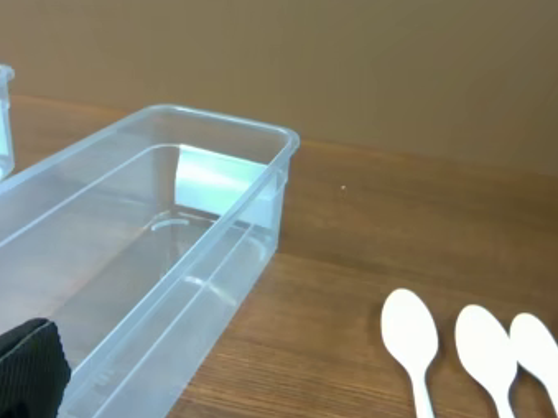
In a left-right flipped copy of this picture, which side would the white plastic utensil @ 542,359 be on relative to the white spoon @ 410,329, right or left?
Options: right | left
left
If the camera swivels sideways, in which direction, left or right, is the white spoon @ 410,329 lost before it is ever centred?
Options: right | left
left
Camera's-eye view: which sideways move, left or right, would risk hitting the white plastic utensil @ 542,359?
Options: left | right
right
